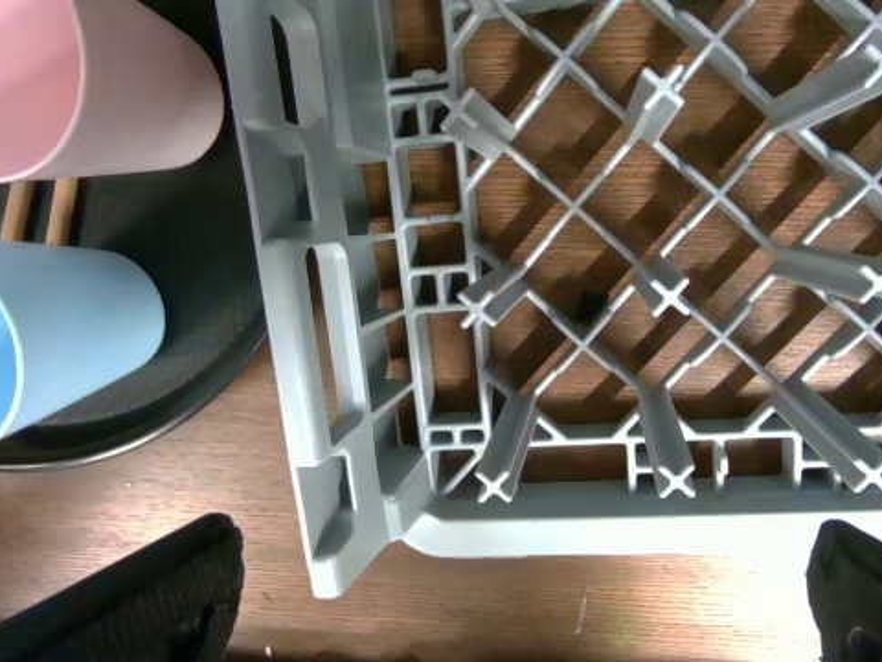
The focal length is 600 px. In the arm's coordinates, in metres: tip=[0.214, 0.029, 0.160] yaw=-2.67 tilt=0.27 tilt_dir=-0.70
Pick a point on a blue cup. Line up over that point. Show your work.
Blue cup: at (32, 350)
Spot straight below the gripper: (565, 344)
Error right in the picture ≈ -0.176 m
Error up in the picture ≈ 0.009 m
Picture right, in the arm's axes = (cos(yaw), sin(yaw)) = (cos(-2.67), sin(-2.67)) = (-0.891, -0.454)
Picture up, in the arm's axes = (-sin(yaw), cos(yaw)) = (0.454, -0.891)
Move = error right * picture right + error up * picture up = -0.176 * (-0.891, -0.454) + 0.009 * (0.454, -0.891) = (0.161, 0.072) m
Target = tip + move = (0.214, 0.029) + (0.161, 0.072) = (0.375, 0.101) m
Distance to move = sqrt(0.161^2 + 0.072^2) = 0.176 m
Already lined up (within 0.02 m)? 0.176 >= 0.02, so no
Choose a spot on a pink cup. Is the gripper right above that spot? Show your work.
Pink cup: at (124, 92)
Spot straight below the gripper: (565, 344)
Error right in the picture ≈ -0.140 m
Error up in the picture ≈ 0.091 m
Picture right, in the arm's axes = (cos(yaw), sin(yaw)) = (cos(-2.67), sin(-2.67)) = (-0.891, -0.454)
Picture up, in the arm's axes = (-sin(yaw), cos(yaw)) = (0.454, -0.891)
Move = error right * picture right + error up * picture up = -0.140 * (-0.891, -0.454) + 0.091 * (0.454, -0.891) = (0.166, -0.018) m
Target = tip + move = (0.214, 0.029) + (0.166, -0.018) = (0.380, 0.011) m
Distance to move = sqrt(0.166^2 + (-0.018)^2) = 0.167 m
Lined up (within 0.02 m)? 0.167 >= 0.02, so no
